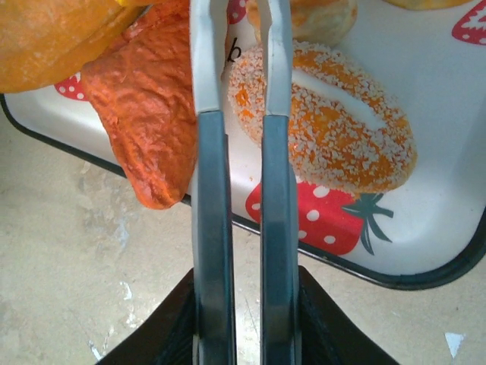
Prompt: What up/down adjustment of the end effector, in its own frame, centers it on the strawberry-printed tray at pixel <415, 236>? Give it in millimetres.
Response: Down 33 millimetres.

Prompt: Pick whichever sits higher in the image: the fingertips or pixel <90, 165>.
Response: Pixel <90, 165>.

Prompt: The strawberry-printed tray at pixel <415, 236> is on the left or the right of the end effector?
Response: Right.

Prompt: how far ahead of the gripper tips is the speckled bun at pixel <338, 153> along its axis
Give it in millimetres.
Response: 55 millimetres.

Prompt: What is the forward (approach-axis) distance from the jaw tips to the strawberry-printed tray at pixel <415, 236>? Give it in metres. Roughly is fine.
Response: 0.07 metres.

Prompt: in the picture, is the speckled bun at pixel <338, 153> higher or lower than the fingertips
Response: Higher.

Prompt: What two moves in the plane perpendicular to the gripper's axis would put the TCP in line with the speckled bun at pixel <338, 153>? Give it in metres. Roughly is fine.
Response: Right 0.04 metres and up 0.02 metres.

